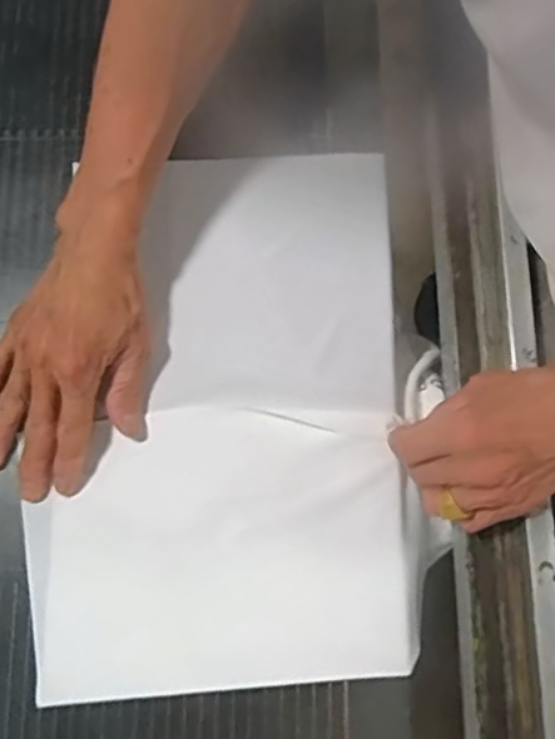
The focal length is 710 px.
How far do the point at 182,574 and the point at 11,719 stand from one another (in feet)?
0.43

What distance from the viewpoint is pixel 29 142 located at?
20.18 inches

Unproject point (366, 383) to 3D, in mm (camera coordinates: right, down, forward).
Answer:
(60, 9, 483)

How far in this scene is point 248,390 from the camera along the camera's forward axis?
1.592 ft

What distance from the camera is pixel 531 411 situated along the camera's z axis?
402 mm

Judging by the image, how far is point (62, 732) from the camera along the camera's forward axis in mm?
446

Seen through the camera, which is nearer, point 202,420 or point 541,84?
point 541,84

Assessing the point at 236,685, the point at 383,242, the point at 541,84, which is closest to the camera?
the point at 541,84

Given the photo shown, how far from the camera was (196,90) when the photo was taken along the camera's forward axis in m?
0.42

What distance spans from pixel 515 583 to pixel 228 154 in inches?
13.86

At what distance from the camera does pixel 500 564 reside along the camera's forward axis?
0.47 m

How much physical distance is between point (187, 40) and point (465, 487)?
0.31 m

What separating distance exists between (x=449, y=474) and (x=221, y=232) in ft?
0.74

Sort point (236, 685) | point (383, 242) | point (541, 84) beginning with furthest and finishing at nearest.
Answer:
1. point (383, 242)
2. point (236, 685)
3. point (541, 84)

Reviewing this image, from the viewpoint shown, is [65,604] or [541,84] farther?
[65,604]

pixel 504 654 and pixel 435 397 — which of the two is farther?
pixel 435 397

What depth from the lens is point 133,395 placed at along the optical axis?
466 millimetres

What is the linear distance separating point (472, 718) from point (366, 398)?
0.21 metres

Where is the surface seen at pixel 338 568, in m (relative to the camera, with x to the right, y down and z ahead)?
(0.039, 0.126, 0.465)

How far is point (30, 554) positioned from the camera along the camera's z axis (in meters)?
0.47

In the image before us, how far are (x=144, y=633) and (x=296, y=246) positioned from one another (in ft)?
0.90

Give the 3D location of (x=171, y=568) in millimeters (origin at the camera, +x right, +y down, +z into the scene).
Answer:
(-68, 126, 464)

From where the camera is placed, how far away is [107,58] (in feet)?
1.31
